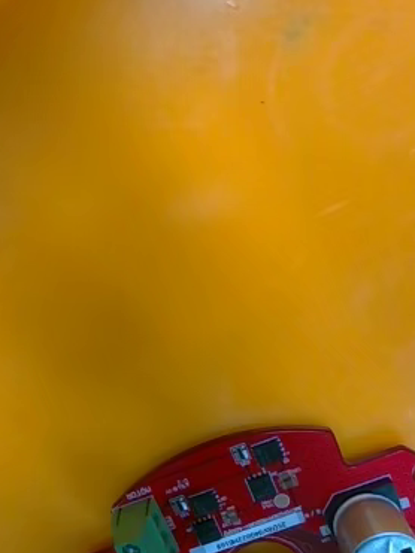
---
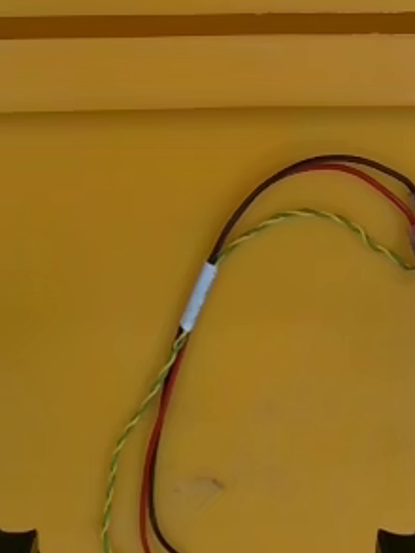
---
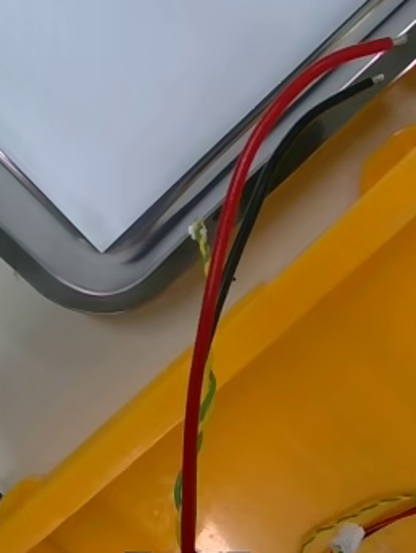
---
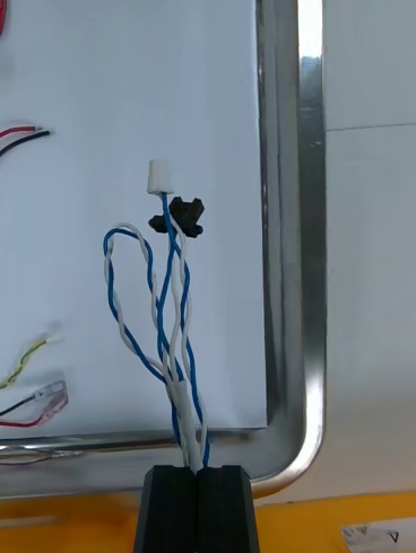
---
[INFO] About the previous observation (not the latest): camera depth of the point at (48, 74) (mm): 255
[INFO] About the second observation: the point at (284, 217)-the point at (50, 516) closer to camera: point at (284, 217)
